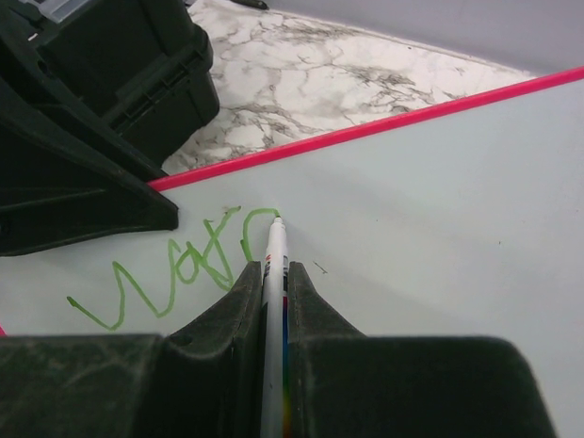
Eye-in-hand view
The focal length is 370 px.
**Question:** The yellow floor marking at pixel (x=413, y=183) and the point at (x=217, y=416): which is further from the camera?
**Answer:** I don't see a yellow floor marking.

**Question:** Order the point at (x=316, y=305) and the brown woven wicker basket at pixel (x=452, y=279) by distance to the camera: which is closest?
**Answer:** I can't spot any brown woven wicker basket.

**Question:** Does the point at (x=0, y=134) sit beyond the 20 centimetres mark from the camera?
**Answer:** No

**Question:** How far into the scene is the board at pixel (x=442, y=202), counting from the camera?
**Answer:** It's about 19.5 centimetres away.

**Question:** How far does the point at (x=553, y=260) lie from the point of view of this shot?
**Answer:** 21.2 centimetres, roughly.

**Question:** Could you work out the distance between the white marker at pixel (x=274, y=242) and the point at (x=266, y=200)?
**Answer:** Somewhere around 3.1 centimetres.

